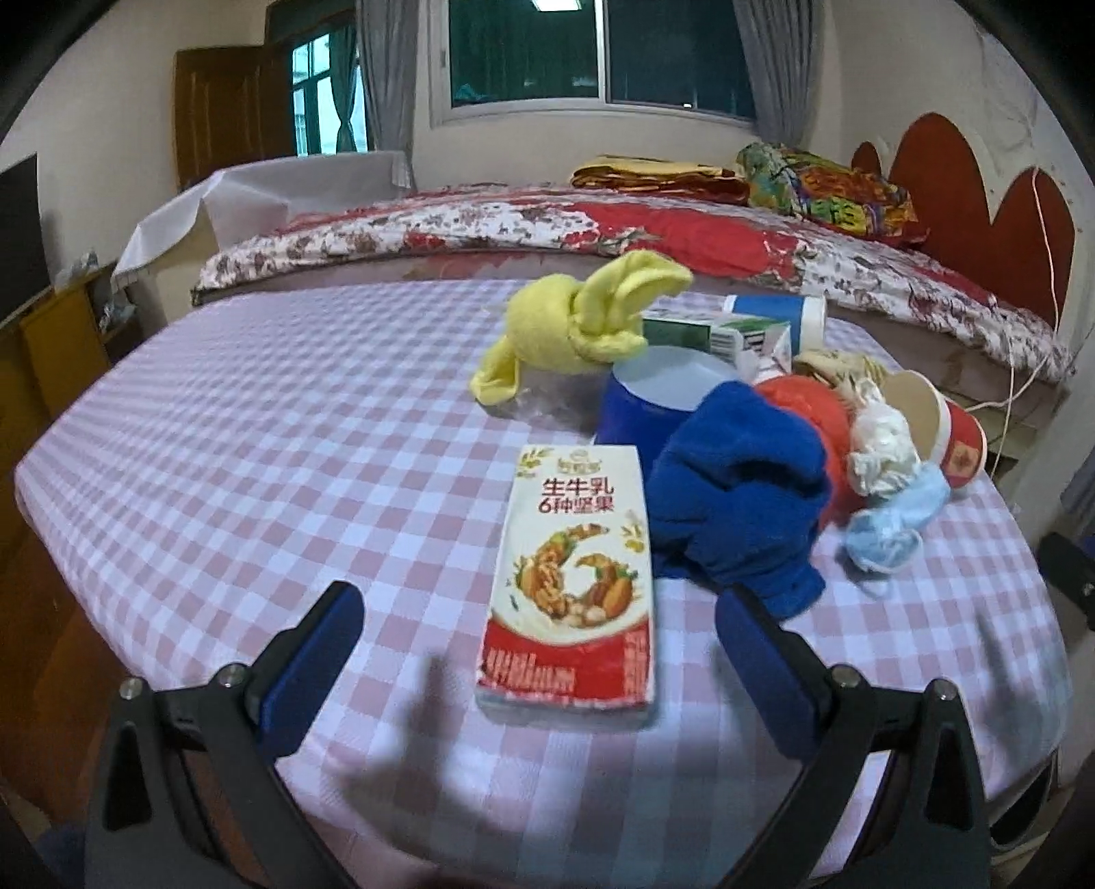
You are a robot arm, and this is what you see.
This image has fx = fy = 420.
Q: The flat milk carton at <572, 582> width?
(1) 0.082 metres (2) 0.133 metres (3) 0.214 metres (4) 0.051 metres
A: (4)
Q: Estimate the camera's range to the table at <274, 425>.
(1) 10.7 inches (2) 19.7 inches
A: (1)
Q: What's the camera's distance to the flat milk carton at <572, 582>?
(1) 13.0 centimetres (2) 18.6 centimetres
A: (1)
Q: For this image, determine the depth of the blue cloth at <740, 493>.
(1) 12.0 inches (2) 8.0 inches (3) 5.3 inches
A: (3)
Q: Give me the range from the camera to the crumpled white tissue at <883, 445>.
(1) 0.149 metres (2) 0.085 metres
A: (1)
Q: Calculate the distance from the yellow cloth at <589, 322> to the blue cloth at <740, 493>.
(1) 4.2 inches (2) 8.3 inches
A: (1)
